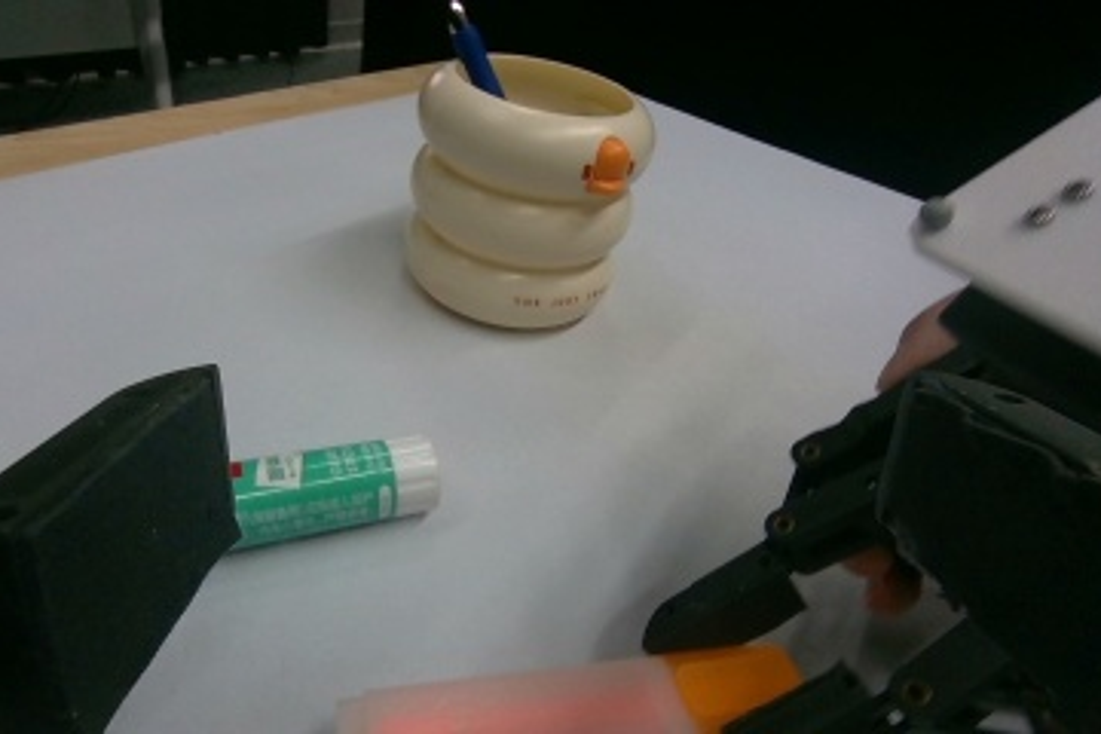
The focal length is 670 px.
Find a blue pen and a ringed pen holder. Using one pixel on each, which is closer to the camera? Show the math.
Blue pen: pixel (466, 41), depth ~ 27.8 cm
Ringed pen holder: pixel (533, 157), depth ~ 25.2 cm
Comparison: 25.2 < 27.8
Closer to the camera: ringed pen holder
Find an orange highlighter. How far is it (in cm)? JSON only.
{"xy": [683, 692], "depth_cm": 15.8}
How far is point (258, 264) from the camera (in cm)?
31.6
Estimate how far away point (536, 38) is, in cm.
129.0
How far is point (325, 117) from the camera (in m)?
0.474
